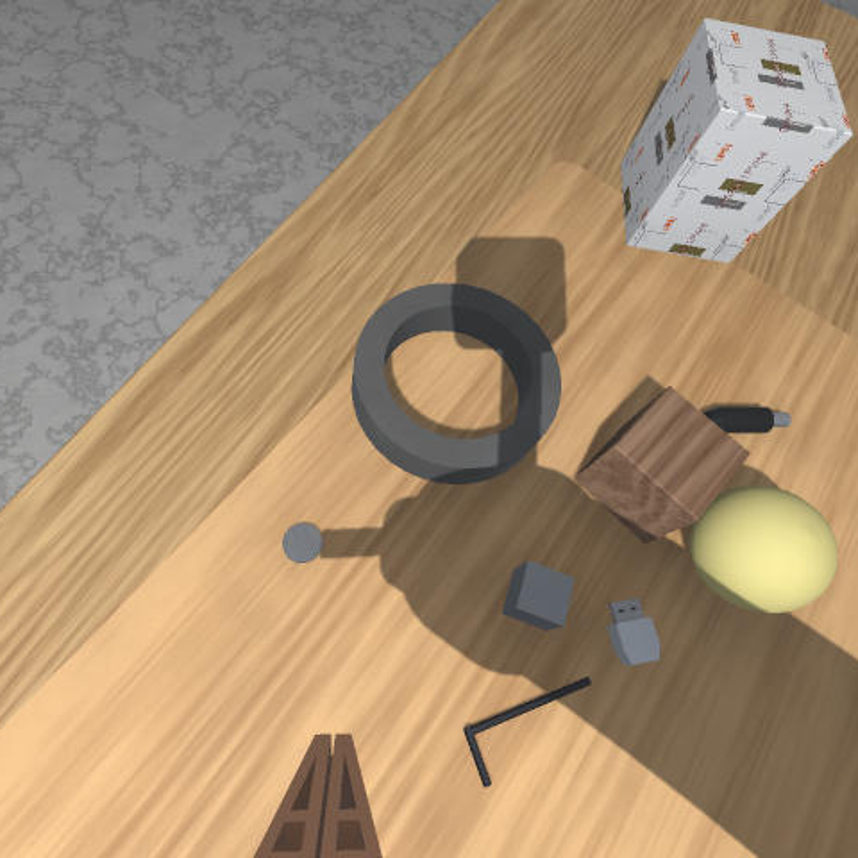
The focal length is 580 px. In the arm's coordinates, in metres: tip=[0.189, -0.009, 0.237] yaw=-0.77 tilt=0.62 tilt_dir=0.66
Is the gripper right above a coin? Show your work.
Coin: pixel (302, 542)
Going straight down, the gripper lands at: (326, 721)
Gap right in the image ~ -0.012 m
Gap up in the image ~ 0.074 m
Image right, in the arm's axes = (cos(yaw), sin(yaw)) = (cos(-0.77), sin(-0.77)) = (0.718, -0.696)
Image up, in the arm's axes = (-sin(yaw), cos(yaw)) = (0.696, 0.718)
Move = gap right * image right + gap up * image up = -0.012 * (0.718, -0.696) + 0.074 * (0.696, 0.718) = (0.043, 0.061) m
Target = tip + move = (0.189, -0.009) + (0.043, 0.061) = (0.232, 0.052) m
Distance to move = sqrt(0.043**2 + 0.061**2) = 0.075 m
Lined up (within 0.02 m)? 0.075 >= 0.02, so no
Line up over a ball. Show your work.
Ball: pixel (764, 549)
Going straight down, the gripper lands at: (326, 721)
Gap right in the image ~ 0.178 m
Gap up in the image ~ 0.062 m
Image right, in the arm's axes = (cos(yaw), sin(yaw)) = (cos(-0.77), sin(-0.77)) = (0.718, -0.696)
Image up, in the arm's axes = (-sin(yaw), cos(yaw)) = (0.696, 0.718)
Move = gap right * image right + gap up * image up = 0.178 * (0.718, -0.696) + 0.062 * (0.696, 0.718) = (0.171, -0.079) m
Target = tip + move = (0.189, -0.009) + (0.171, -0.079) = (0.360, -0.088) m
Distance to move = sqrt(0.171**2 + (-0.079)**2) = 0.188 m
Lined up before moving (within 0.02 m)? 0.188 >= 0.02, so no
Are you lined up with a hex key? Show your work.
Hex key: pixel (512, 715)
Going straight down, the gripper lands at: (326, 721)
Gap right in the image ~ 0.079 m
Gap up in the image ~ 0.000 m
Image right, in the arm's axes = (cos(yaw), sin(yaw)) = (cos(-0.77), sin(-0.77)) = (0.718, -0.696)
Image up, in the arm's axes = (-sin(yaw), cos(yaw)) = (0.696, 0.718)
Move = gap right * image right + gap up * image up = 0.079 * (0.718, -0.696) + 0.000 * (0.696, 0.718) = (0.057, -0.055) m
Target = tip + move = (0.189, -0.009) + (0.057, -0.055) = (0.246, -0.064) m
Distance to move = sqrt(0.057**2 + (-0.055)**2) = 0.079 m
Lined up (within 0.02 m)? 0.079 >= 0.02, so no
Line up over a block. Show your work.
Block: pixel (538, 596)
Going straight down, the gripper lands at: (326, 721)
Gap right in the image ~ 0.090 m
Gap up in the image ~ 0.048 m
Image right, in the arm's axes = (cos(yaw), sin(yaw)) = (cos(-0.77), sin(-0.77)) = (0.718, -0.696)
Image up, in the arm's axes = (-sin(yaw), cos(yaw)) = (0.696, 0.718)
Move = gap right * image right + gap up * image up = 0.090 * (0.718, -0.696) + 0.048 * (0.696, 0.718) = (0.098, -0.028) m
Target = tip + move = (0.189, -0.009) + (0.098, -0.028) = (0.287, -0.037) m
Distance to move = sqrt(0.098**2 + (-0.028)**2) = 0.102 m
Lined up before moving (within 0.02 m)? 0.102 >= 0.02, so no
